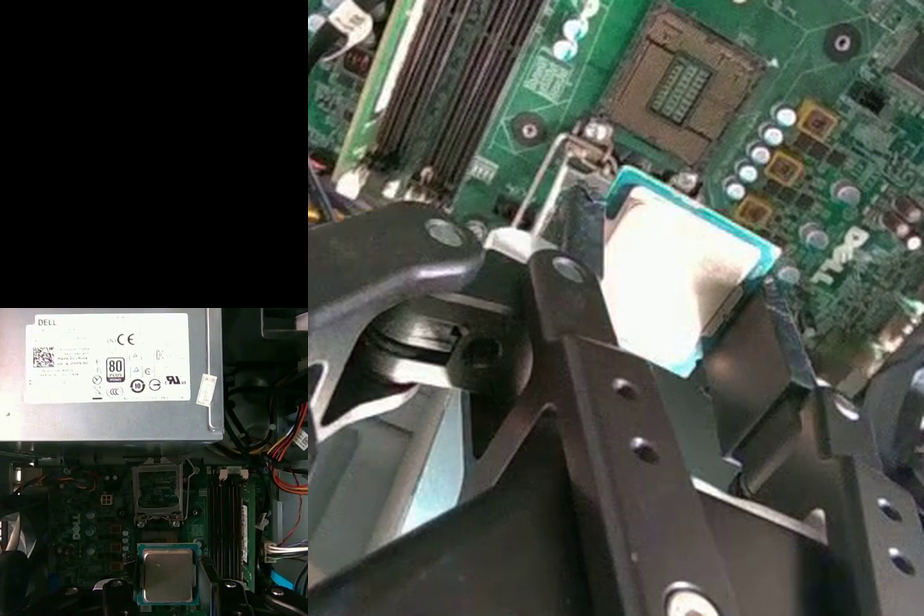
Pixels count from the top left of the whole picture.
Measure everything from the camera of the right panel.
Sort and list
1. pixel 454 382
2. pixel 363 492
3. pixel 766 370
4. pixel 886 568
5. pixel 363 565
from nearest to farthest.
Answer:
1. pixel 363 565
2. pixel 886 568
3. pixel 454 382
4. pixel 766 370
5. pixel 363 492

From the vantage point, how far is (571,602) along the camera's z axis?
0.217 ft

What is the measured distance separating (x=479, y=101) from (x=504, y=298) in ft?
0.490

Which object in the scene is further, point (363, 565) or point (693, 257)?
point (693, 257)

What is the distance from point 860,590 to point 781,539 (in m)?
0.012

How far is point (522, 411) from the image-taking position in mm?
96

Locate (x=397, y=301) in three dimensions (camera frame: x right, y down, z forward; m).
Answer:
(-0.029, -0.001, 0.094)

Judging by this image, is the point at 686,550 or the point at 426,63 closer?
the point at 686,550

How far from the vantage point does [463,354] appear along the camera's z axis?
10.8cm

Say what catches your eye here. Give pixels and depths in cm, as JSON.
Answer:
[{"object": "cpu", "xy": [687, 277], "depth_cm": 14.9}, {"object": "socket", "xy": [684, 71], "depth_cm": 23.3}]

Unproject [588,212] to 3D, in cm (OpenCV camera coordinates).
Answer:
(-0.5, -1.8, 13.9)

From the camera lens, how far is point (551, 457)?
0.083m

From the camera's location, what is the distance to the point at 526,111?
0.797 ft

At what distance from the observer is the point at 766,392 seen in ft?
0.427

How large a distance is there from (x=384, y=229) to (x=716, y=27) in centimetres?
16.3

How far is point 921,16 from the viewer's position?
224mm

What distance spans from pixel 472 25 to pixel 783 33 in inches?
3.90

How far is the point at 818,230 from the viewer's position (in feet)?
0.834
